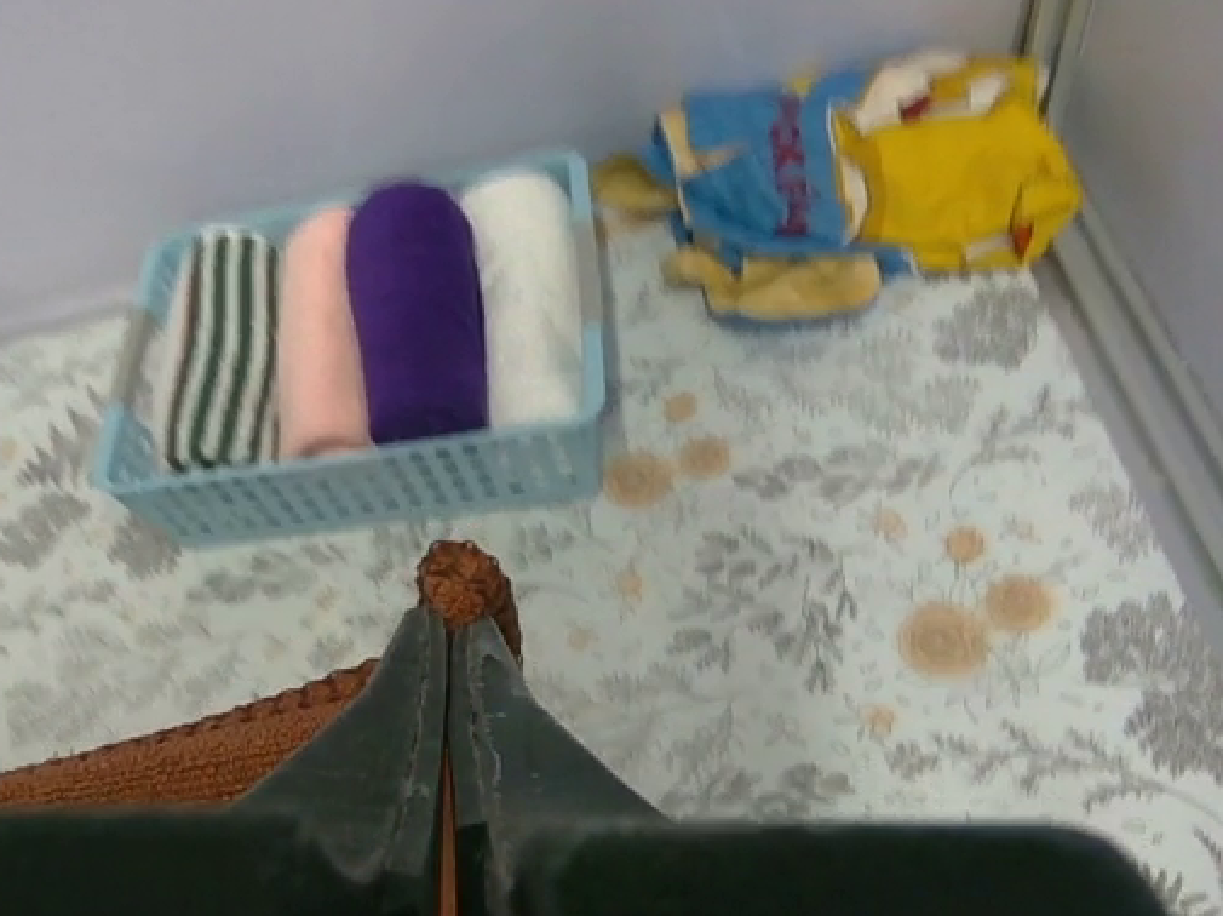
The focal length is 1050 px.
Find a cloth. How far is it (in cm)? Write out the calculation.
Position in the image: (224, 306)
Opposite edges: (168, 349), (275, 351)
Size in the image = sqrt((275 - 168)^2 + (351 - 349)^2) = 107 px
True size: about 6.5 cm
Distance = focal length * true size / size in the image = 1050 * 6.5 / 107 = 63.8 cm
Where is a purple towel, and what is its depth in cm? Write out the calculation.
Position in the image: (415, 294)
Opposite edges: (355, 318), (480, 300)
Size in the image = sqrt((480 - 355)^2 + (318 - 300)^2) = 126 px
True size: about 6.9 cm
Distance = focal length * true size / size in the image = 1050 * 6.9 / 126 = 57.5 cm
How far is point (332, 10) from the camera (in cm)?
63.3
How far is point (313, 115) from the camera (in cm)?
69.2
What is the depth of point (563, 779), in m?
0.085
